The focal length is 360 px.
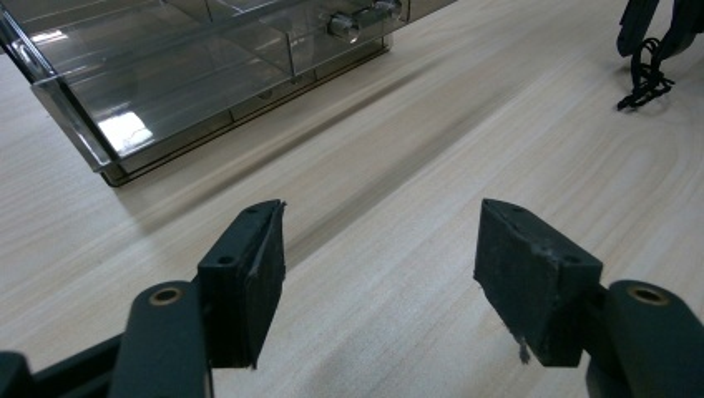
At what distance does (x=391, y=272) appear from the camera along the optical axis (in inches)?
6.19

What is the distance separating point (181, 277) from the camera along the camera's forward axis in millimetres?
164

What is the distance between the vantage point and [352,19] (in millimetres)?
143

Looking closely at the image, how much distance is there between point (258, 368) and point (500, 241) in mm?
99

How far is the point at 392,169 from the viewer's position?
0.20m

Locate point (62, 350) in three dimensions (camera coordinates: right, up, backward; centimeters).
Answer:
(-11.6, -6.1, -14.3)

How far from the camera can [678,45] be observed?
223mm

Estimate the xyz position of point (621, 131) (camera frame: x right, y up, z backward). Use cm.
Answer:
(16.2, 4.1, -21.5)

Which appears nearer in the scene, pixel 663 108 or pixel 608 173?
pixel 608 173

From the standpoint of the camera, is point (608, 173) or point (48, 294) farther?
point (608, 173)

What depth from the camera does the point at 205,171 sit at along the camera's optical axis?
21.6 cm

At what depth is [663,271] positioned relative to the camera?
14.9 centimetres

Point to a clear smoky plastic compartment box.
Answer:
(190, 75)

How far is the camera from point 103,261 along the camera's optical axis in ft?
0.57

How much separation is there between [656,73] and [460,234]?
19.3 centimetres

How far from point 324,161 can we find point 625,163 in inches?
6.56

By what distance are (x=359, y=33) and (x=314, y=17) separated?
0.062ft

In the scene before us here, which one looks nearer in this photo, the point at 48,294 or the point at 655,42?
the point at 48,294
